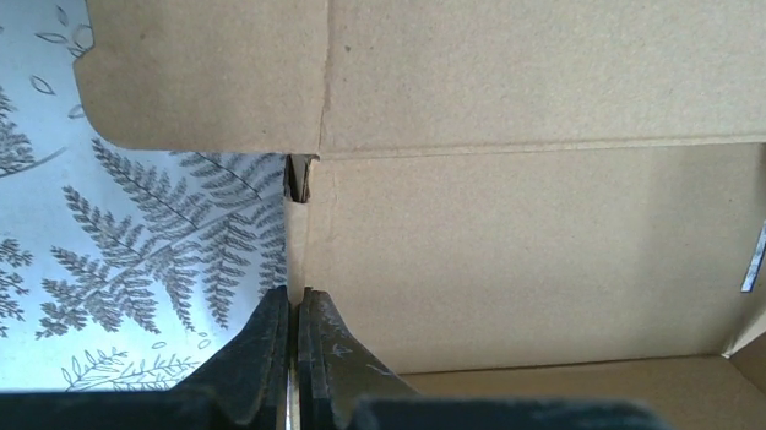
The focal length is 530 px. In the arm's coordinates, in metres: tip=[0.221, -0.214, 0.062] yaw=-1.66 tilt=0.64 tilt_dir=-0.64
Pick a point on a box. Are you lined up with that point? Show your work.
Box: pixel (538, 98)
Going straight down, the gripper lands at: (252, 243)
Gap right in the picture ≈ 0.036 m
Gap up in the picture ≈ 0.057 m
Picture right, in the arm's axes = (cos(yaw), sin(yaw)) = (cos(-1.66), sin(-1.66)) = (-0.089, -0.996)
Picture up, in the arm's axes = (-sin(yaw), cos(yaw)) = (0.996, -0.089)
Move = gap right * picture right + gap up * picture up = 0.036 * (-0.089, -0.996) + 0.057 * (0.996, -0.089) = (0.054, -0.041) m
New position = tip + move = (0.221, -0.214) + (0.054, -0.041) = (0.275, -0.255) m
Distance to move = sqrt(0.054^2 + (-0.041)^2) = 0.068 m
Lined up (within 0.02 m)? 0.068 >= 0.02, so no
